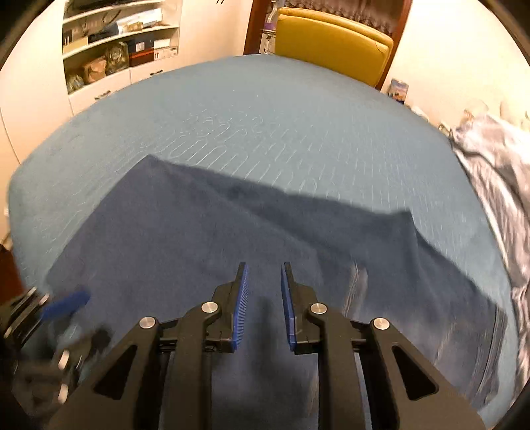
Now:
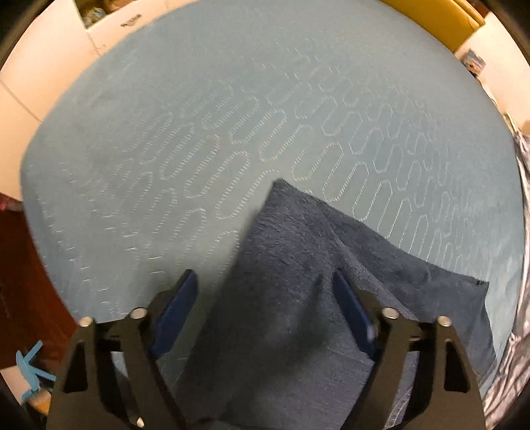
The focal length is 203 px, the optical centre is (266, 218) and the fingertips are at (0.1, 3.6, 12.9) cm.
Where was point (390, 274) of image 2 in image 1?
[227, 190]
